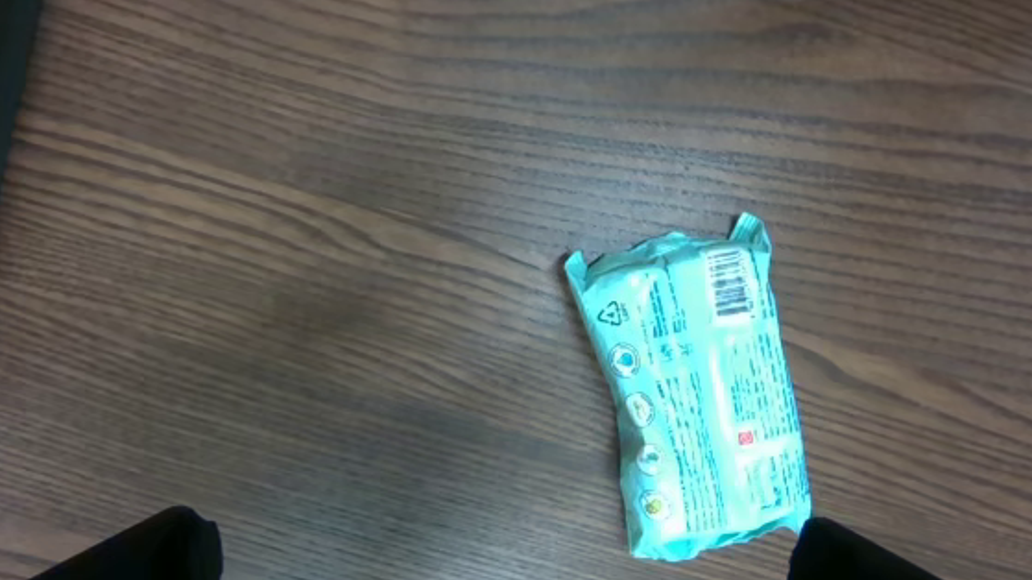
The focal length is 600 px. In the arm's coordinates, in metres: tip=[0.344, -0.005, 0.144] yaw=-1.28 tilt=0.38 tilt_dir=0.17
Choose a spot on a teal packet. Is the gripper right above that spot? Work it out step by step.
Teal packet: pixel (676, 303)
Going straight down, the gripper lands at: (479, 384)
Gap right in the image ≈ 0.072 m
Gap up in the image ≈ 0.035 m
Image right, in the arm's axes = (cos(yaw), sin(yaw)) = (cos(-1.28), sin(-1.28)) = (0.287, -0.958)
Image up, in the arm's axes = (-sin(yaw), cos(yaw)) = (0.958, 0.287)
Move = gap right * image right + gap up * image up = 0.072 * (0.287, -0.958) + 0.035 * (0.958, 0.287) = (0.054, -0.059) m
New position = tip + move = (0.344, -0.005) + (0.054, -0.059) = (0.398, -0.064) m
Distance to move = sqrt(0.054^2 + (-0.059)^2) = 0.080 m
Lined up (within 0.02 m)? 0.080 >= 0.02, so no
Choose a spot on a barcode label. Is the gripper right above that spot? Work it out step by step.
Barcode label: pixel (730, 265)
Going straight down, the gripper lands at: (479, 384)
Gap right in the image ≈ 0.093 m
Gap up in the image ≈ 0.049 m
Image right, in the arm's axes = (cos(yaw), sin(yaw)) = (cos(-1.28), sin(-1.28)) = (0.287, -0.958)
Image up, in the arm's axes = (-sin(yaw), cos(yaw)) = (0.958, 0.287)
Move = gap right * image right + gap up * image up = 0.093 * (0.287, -0.958) + 0.049 * (0.958, 0.287) = (0.074, -0.075) m
New position = tip + move = (0.344, -0.005) + (0.074, -0.075) = (0.418, -0.080) m
Distance to move = sqrt(0.074^2 + (-0.075)^2) = 0.105 m
Lined up (within 0.02 m)? 0.105 >= 0.02, so no
